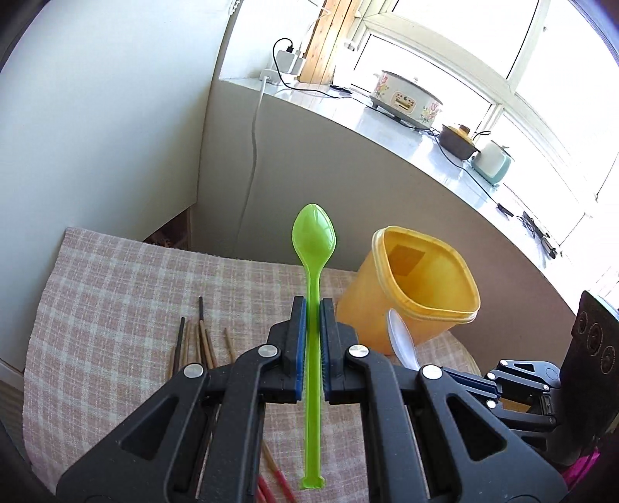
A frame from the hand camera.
Q1. How far does the green plastic spoon lie from the point of view of this shot? Tell me briefly.
A1. Roughly 129 mm.

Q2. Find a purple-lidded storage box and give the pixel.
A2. I can't see the purple-lidded storage box here.

Q3. Is distance camera to the spot at <434, 334> smaller than 200 mm?
A3. No.

Q4. Does the cooker at <404, 98> fall at a range of less than 300 mm from the camera?
A4. No.

Q5. Is the spot at <283, 337> less than 64 mm away from where the picture was taken?
A5. No.

